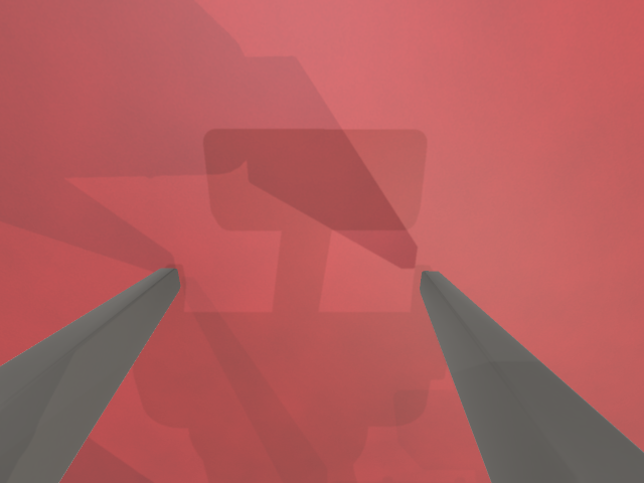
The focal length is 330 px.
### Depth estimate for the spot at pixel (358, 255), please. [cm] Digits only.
12.2

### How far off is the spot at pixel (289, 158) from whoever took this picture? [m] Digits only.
0.107

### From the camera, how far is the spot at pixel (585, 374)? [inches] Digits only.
5.8

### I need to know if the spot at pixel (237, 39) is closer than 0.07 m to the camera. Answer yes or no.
no

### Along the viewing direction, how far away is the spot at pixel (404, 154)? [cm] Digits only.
10.8

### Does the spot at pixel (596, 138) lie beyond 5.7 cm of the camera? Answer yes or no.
yes

